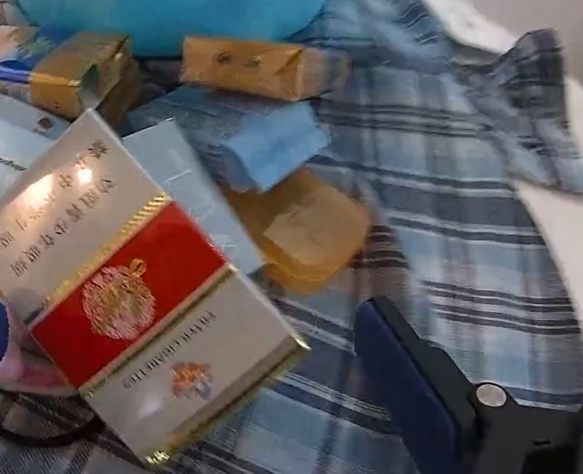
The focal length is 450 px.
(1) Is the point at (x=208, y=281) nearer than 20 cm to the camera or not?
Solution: Yes
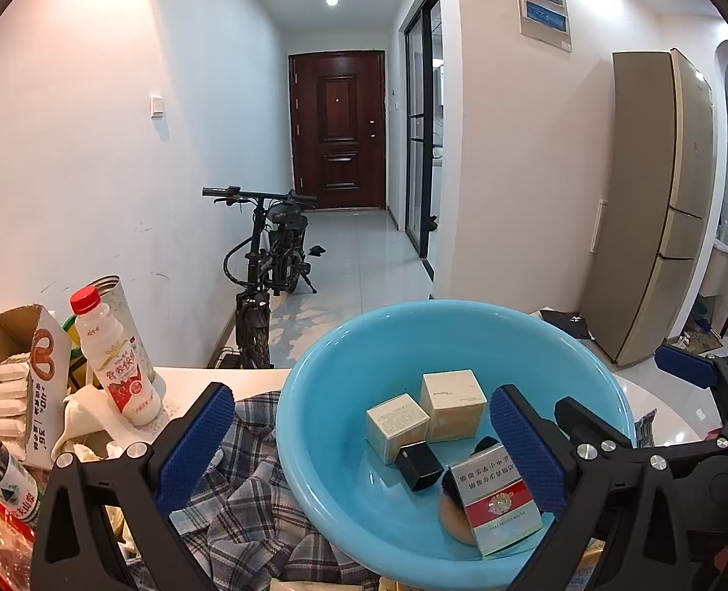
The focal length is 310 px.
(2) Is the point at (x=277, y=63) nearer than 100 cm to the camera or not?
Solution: No
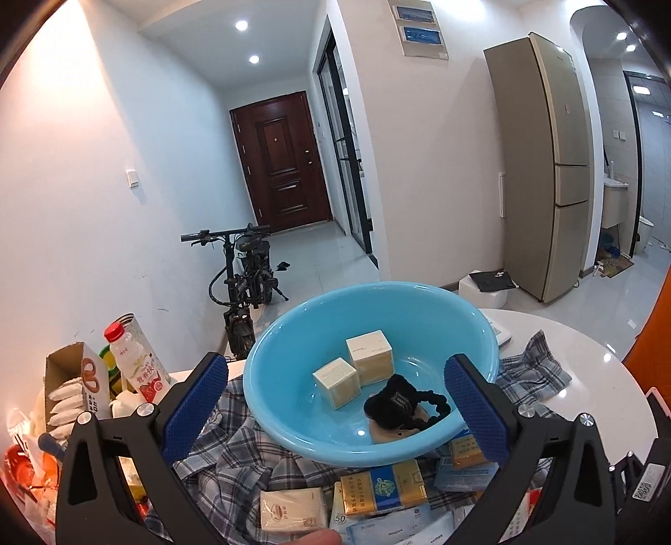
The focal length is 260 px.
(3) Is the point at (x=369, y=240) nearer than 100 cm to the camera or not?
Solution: No
